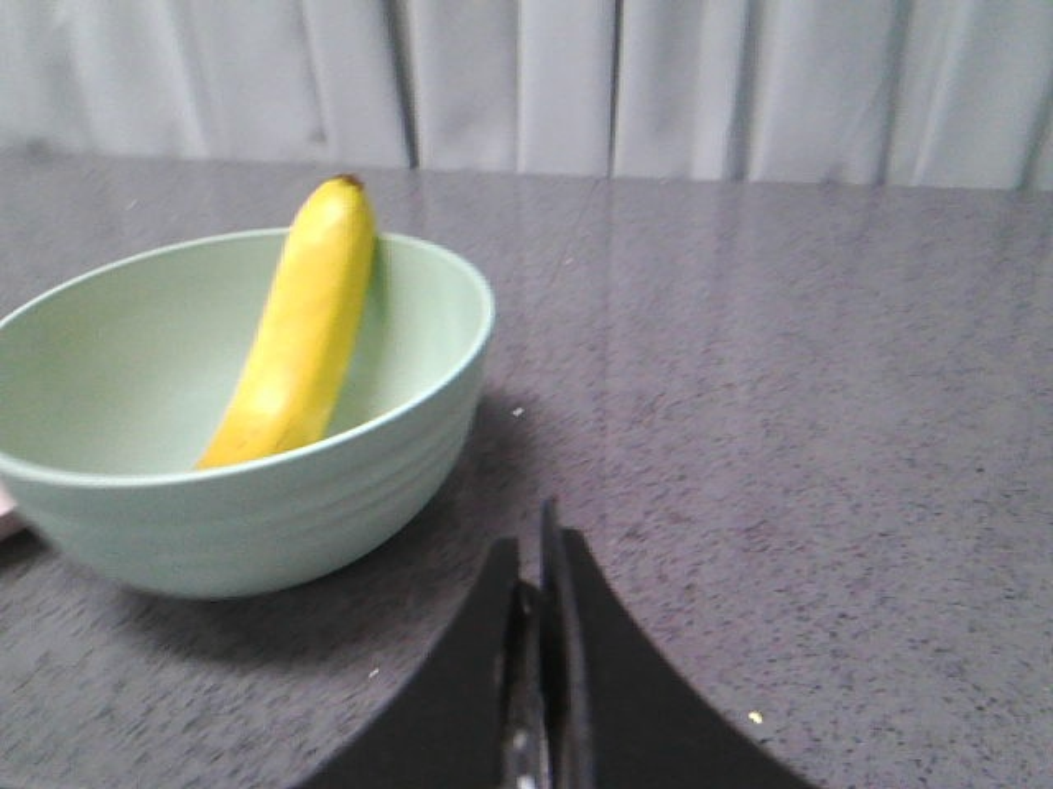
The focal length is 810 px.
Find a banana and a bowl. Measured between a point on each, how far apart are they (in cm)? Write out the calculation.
Banana: pixel (287, 393), depth ~ 34.7 cm
Bowl: pixel (119, 362), depth ~ 37.1 cm
Offset in the image plane ~ 8.4 cm
Depth offset = 37.1 - 34.7 = 2.4 cm
Straight-line distance = sqrt(offset in the image plane**2 + depth offset**2) = sqrt(8.4**2 + 2.4**2) = 8.7 cm
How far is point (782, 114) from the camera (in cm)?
70.1
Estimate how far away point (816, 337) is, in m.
0.486
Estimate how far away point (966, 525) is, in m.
0.342
